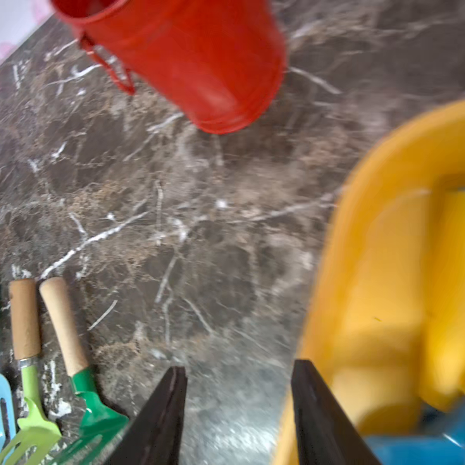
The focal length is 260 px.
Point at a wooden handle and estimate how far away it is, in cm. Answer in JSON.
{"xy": [54, 294], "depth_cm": 25.4}
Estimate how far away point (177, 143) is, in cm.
22.9
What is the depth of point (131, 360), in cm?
23.7
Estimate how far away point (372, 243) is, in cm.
15.7
